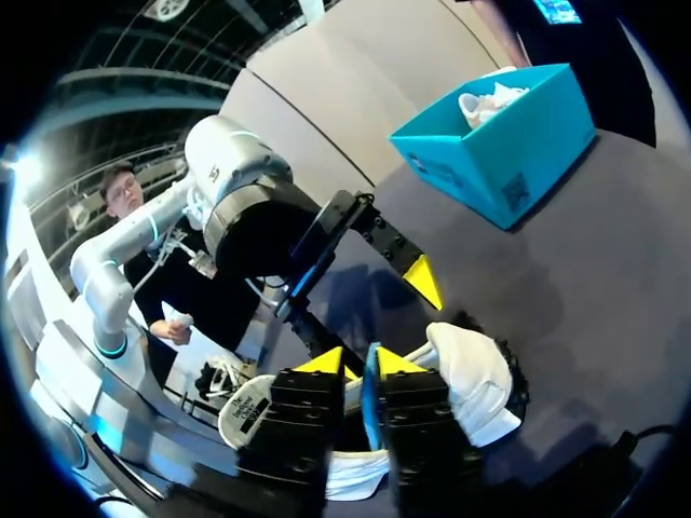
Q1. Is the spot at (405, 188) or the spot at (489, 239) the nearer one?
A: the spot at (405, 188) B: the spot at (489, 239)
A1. B

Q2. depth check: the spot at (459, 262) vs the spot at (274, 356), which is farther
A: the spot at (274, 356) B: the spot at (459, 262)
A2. A

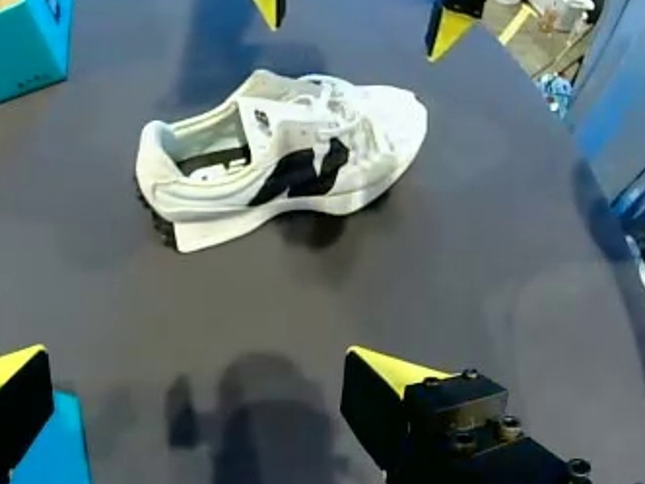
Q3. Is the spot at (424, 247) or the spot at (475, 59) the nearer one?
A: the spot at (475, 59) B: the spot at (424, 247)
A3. B

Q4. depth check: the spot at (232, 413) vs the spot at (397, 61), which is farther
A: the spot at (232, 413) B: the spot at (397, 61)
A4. B

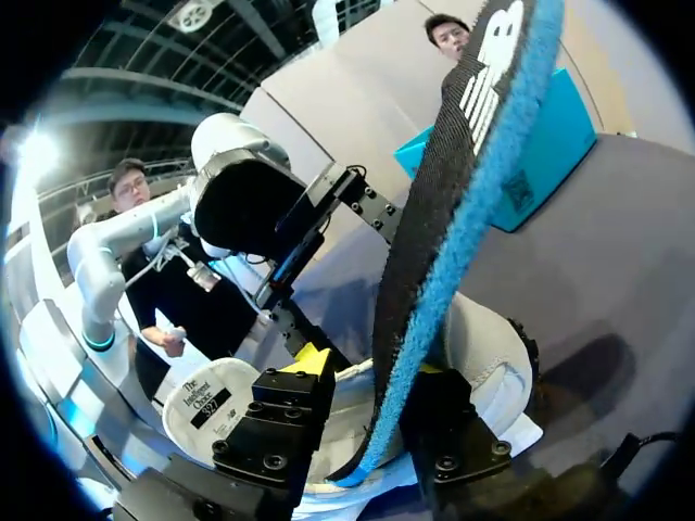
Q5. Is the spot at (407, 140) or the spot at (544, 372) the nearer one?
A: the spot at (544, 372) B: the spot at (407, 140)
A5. A

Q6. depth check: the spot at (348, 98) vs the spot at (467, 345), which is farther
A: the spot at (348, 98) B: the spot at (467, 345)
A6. A

